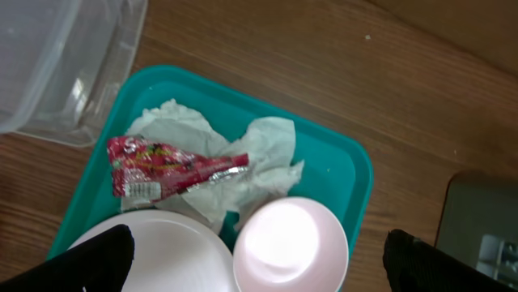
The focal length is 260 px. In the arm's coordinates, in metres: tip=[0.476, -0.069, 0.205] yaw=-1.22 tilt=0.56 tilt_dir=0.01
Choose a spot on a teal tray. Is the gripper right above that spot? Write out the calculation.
Teal tray: at (335, 183)
Going straight down, the gripper lands at: (221, 191)
Offset right in the image ≈ 0.141 m
Offset up in the image ≈ 0.006 m
Image right, in the arm's axes = (cos(yaw), sin(yaw)) = (cos(-1.22), sin(-1.22)) = (0.344, -0.939)
Image up, in the arm's axes = (-sin(yaw), cos(yaw)) = (0.939, 0.344)
Move = offset right × image right + offset up × image up = 0.141 × (0.344, -0.939) + 0.006 × (0.939, 0.344) = (0.054, -0.130) m
New position = tip + move = (0.476, -0.069) + (0.054, -0.130) = (0.530, -0.199) m
Distance to move = √(0.054² + (-0.130)²) = 0.141 m
Lined up (within 0.02 m)? 0.141 ≥ 0.02, so no
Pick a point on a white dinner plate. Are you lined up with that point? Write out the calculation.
White dinner plate: at (182, 263)
Going straight down, the gripper lands at: (221, 191)
Offset right in the image ≈ -0.039 m
Offset up in the image ≈ -0.078 m
Image right, in the arm's axes = (cos(yaw), sin(yaw)) = (cos(-1.22), sin(-1.22)) = (0.344, -0.939)
Image up, in the arm's axes = (-sin(yaw), cos(yaw)) = (0.939, 0.344)
Move = offset right × image right + offset up × image up = -0.039 × (0.344, -0.939) + (-0.078) × (0.939, 0.344) = (-0.087, 0.010) m
New position = tip + move = (0.476, -0.069) + (-0.087, 0.010) = (0.389, -0.059) m
Distance to move = √((-0.087)² + 0.010²) = 0.088 m
Lined up (within 0.02 m)? 0.088 ≥ 0.02, so no
